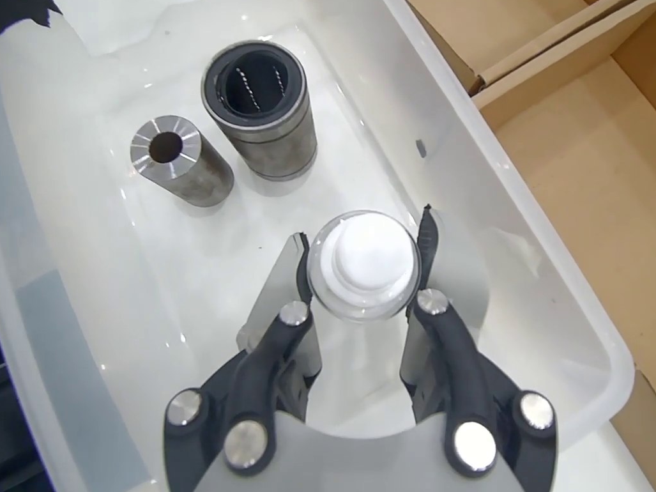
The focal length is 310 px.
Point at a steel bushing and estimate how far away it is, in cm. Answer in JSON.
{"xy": [180, 164], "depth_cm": 16.0}
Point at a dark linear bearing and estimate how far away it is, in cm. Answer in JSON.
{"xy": [264, 114], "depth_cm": 14.7}
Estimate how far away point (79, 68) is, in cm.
18.2
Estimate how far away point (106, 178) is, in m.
0.205
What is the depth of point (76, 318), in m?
0.186
